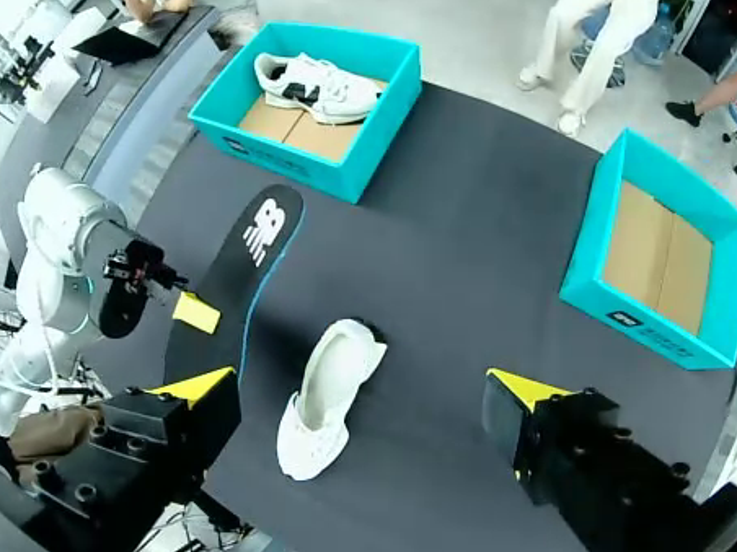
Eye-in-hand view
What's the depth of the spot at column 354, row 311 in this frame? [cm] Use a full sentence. In this image, the depth of the spot at column 354, row 311 is roughly 57.6cm.
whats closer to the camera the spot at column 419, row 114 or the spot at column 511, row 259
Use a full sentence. Of the two, the spot at column 419, row 114 and the spot at column 511, row 259, the one nearest the camera is the spot at column 511, row 259.
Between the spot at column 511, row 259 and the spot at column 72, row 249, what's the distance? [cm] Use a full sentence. Measured in 3D, the distance from the spot at column 511, row 259 to the spot at column 72, row 249 is 63.6cm.
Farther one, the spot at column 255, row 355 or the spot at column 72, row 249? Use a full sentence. Between the spot at column 72, row 249 and the spot at column 255, row 355, the one that lies farther from the camera is the spot at column 255, row 355.
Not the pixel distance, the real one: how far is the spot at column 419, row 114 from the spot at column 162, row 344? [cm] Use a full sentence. The direct distance between the spot at column 419, row 114 and the spot at column 162, row 344 works out to 72.3cm.
